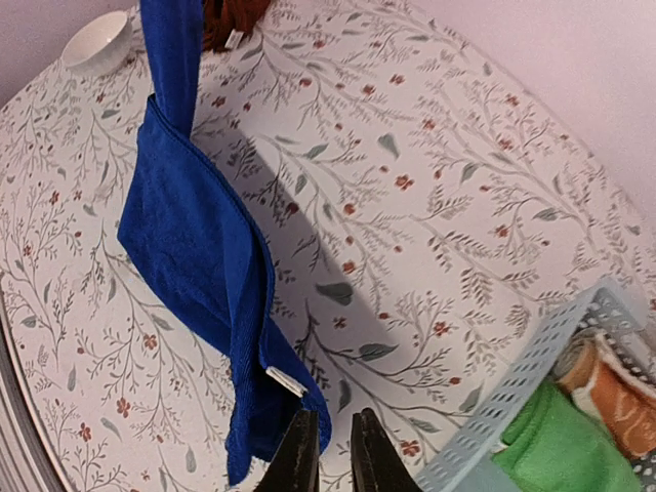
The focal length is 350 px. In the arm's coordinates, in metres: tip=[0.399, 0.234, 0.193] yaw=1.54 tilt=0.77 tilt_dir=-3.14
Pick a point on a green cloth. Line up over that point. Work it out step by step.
Green cloth: at (559, 451)
Where the gripper would land: (342, 382)
Error right in the image ≈ 0.158 m
Error up in the image ≈ -0.068 m
Image right, in the arm's axes = (cos(yaw), sin(yaw)) = (cos(1.54), sin(1.54)) = (0.031, 1.000)
Image up, in the arm's axes = (-sin(yaw), cos(yaw)) = (-1.000, 0.031)
Move = error right × image right + error up × image up = 0.158 × (0.031, 1.000) + (-0.068) × (-1.000, 0.031) = (0.073, 0.156) m
Goal = tip + move = (0.399, 0.234) + (0.073, 0.156) = (0.472, 0.390) m
Distance to move = √(0.073² + 0.156²) = 0.172 m
Already lined up (within 0.02 m)? 0.172 ≥ 0.02, so no
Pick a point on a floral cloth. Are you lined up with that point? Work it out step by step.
Floral cloth: at (428, 209)
Where the gripper would land: (342, 382)
Error right in the image ≈ 0.086 m
Error up in the image ≈ 0.152 m
Image right, in the arm's axes = (cos(yaw), sin(yaw)) = (cos(1.54), sin(1.54)) = (0.031, 1.000)
Image up, in the arm's axes = (-sin(yaw), cos(yaw)) = (-1.000, 0.031)
Move = error right × image right + error up × image up = 0.086 × (0.031, 1.000) + 0.152 × (-1.000, 0.031) = (-0.149, 0.091) m
Goal = tip + move = (0.399, 0.234) + (-0.149, 0.091) = (0.250, 0.325) m
Distance to move = √((-0.149)² + 0.091²) = 0.175 m
Lined up (within 0.02 m)? 0.175 ≥ 0.02, so no
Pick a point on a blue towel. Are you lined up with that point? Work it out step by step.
Blue towel: at (190, 236)
Where the gripper would land: (342, 382)
Error right in the image ≈ -0.134 m
Error up in the image ≈ 0.127 m
Image right, in the arm's axes = (cos(yaw), sin(yaw)) = (cos(1.54), sin(1.54)) = (0.031, 1.000)
Image up, in the arm's axes = (-sin(yaw), cos(yaw)) = (-1.000, 0.031)
Move = error right × image right + error up × image up = -0.134 × (0.031, 1.000) + 0.127 × (-1.000, 0.031) = (-0.131, -0.130) m
Goal = tip + move = (0.399, 0.234) + (-0.131, -0.130) = (0.268, 0.104) m
Distance to move = √((-0.131)² + (-0.130)²) = 0.185 m
Lined up (within 0.02 m)? 0.185 ≥ 0.02, so no
